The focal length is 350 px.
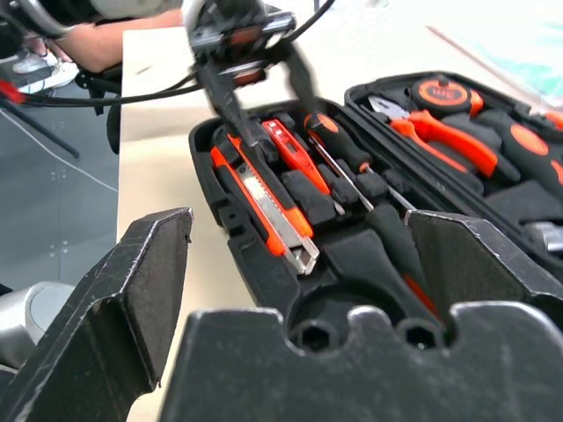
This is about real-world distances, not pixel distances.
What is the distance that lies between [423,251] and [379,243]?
11.1 cm

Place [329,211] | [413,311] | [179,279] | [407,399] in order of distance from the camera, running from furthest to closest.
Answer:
[329,211], [413,311], [179,279], [407,399]

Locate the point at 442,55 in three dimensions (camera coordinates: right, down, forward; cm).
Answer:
(22.1, -20.7, 46.4)

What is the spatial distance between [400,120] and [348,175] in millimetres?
87

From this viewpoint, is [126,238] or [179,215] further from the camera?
[179,215]

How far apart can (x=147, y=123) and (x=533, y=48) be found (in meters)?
0.486

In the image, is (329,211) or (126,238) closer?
(126,238)

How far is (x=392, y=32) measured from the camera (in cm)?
54.6

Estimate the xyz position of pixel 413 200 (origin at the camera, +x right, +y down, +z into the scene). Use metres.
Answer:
(0.093, -0.006, 0.239)

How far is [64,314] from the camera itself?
0.057m

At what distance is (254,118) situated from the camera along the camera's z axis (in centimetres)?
30.3

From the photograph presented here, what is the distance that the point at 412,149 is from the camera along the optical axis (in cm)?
26.7

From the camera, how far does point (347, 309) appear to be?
0.180 meters

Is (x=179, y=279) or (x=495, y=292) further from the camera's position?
(x=179, y=279)

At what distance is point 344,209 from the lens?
0.766ft

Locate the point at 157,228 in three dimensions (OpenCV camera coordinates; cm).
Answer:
(-2.7, 0.4, 7.6)

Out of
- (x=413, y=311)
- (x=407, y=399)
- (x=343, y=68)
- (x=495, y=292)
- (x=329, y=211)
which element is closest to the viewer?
(x=407, y=399)

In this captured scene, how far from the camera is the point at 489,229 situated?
7.3 centimetres

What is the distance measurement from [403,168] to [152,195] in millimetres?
192

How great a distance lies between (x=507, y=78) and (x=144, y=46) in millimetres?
497

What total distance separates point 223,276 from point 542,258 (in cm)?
18.2

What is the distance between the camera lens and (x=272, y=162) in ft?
0.885

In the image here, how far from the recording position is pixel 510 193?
232 mm
